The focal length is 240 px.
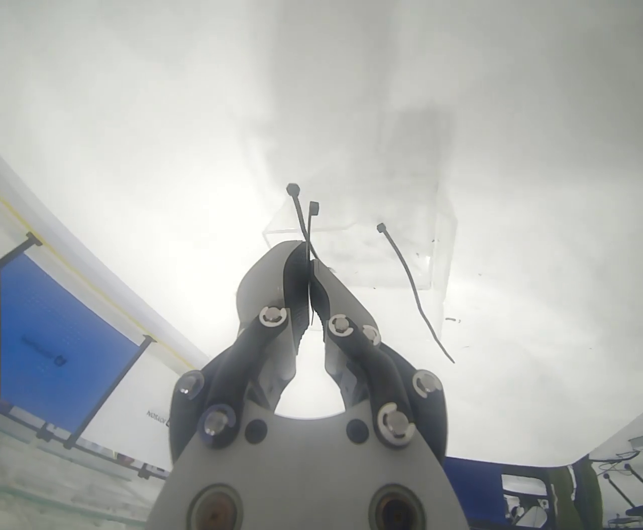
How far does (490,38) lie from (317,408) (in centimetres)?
55.1

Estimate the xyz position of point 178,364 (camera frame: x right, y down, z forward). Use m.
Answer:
(-1.734, 1.281, 3.041)

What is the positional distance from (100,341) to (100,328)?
0.13 m

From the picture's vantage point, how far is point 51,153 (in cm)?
19.1

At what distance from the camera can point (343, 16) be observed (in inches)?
3.65

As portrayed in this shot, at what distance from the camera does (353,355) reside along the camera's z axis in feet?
0.24

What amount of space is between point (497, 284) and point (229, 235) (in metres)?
0.20

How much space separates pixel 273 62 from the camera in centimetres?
11.1

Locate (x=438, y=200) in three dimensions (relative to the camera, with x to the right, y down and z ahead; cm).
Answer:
(7.1, -3.6, 13.4)

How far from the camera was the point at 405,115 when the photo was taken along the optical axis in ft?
0.36

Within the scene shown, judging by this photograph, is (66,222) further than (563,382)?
Yes

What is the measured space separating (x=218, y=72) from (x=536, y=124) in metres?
0.15

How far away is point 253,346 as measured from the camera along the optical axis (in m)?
0.08

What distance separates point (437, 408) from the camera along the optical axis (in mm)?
66

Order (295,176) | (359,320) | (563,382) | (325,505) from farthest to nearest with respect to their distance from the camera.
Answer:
(563,382), (295,176), (359,320), (325,505)

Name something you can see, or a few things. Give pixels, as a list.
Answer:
- clear plastic box (325, 229)

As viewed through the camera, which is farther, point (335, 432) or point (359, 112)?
point (359, 112)

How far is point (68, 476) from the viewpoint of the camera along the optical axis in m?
2.29
